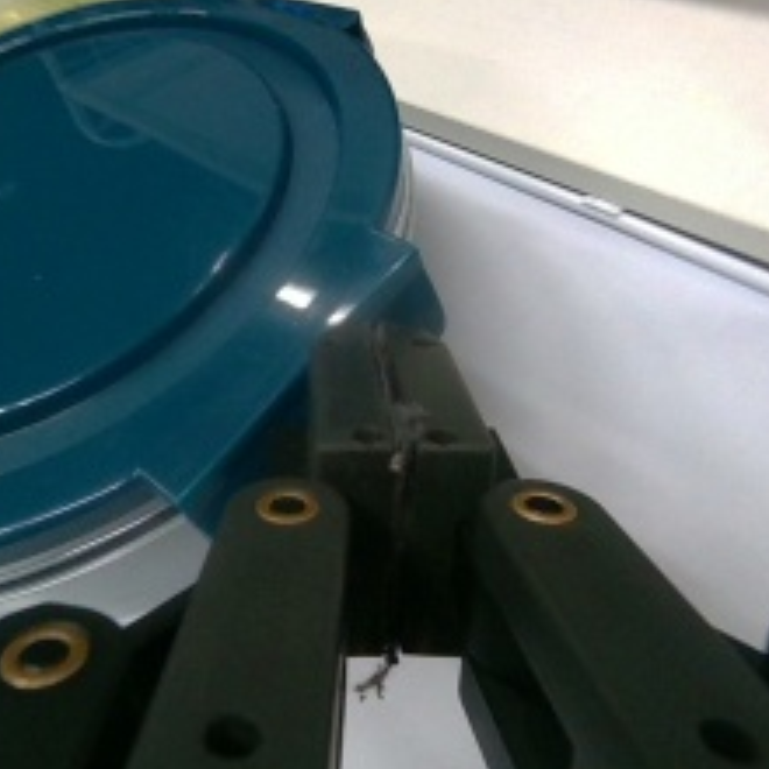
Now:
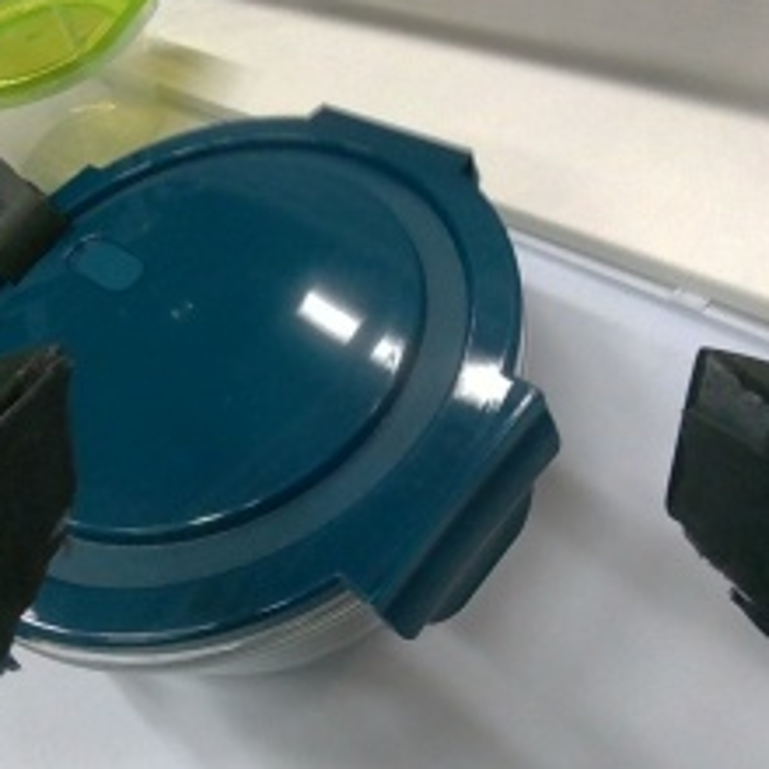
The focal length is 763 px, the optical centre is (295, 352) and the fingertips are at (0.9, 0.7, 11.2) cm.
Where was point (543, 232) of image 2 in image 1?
[454, 136]
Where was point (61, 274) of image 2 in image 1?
out of view
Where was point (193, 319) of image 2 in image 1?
[15, 199]
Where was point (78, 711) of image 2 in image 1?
out of view
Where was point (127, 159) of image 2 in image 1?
out of view
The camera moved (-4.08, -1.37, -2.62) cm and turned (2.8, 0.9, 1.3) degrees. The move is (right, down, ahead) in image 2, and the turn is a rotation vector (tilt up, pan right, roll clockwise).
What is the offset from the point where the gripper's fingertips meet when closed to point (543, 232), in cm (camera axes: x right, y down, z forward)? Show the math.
Match in image 1: (454, 136)
Lens distortion: small
With the camera's turn undone = (454, 136) rotated by (-2.8, -0.9, -1.3) degrees = (435, 173)
Shift in x = 435 − 543 = -108 px
Pixels from centre = 435 − 295 = 140 px
Depth = (focal length × move right − pixels from centre × move ahead) / shift = (763 × (-4.08) − 140 × (-2.62)) / (-108) = (-3113.04 − (-366.8)) / (-108) = -2746.24 / (-108) = 25.4 cm
Right of the camera = (x − centre x) × depth / focal length = (543 − 295) × 25.4 / 763 = 8.3 cm
Down from the camera = (y − centre y) × depth / focal length = (232 − 352) × 25.4 / 763 = -4.0 cm
Offset = (right, down, depth) − fingertips = (8.3, -4.0, 25.4) − (0.9, 0.7, 11.2) = (7.4, -4.7, 14.2) cm
Between the fingers? no
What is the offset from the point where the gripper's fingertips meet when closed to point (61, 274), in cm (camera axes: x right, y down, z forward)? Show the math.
Match in image 1: out of view, so can't triangulate
Depth by eye ≈ 20.7 cm
Right of the camera = (x − centre x) × depth / focal length = (61 − 295) × 20.7 / 763 = -6.3 cm
Down from the camera = (y − centre y) × depth / focal length = (274 − 352) × 20.7 / 763 = -2.1 cm
Offset = (right, down, depth) − fingertips = (-6.3, -2.1, 20.7) − (0.9, 0.7, 11.2) = (-7.2, -2.8, 9.5) cm
Between the fingers? no
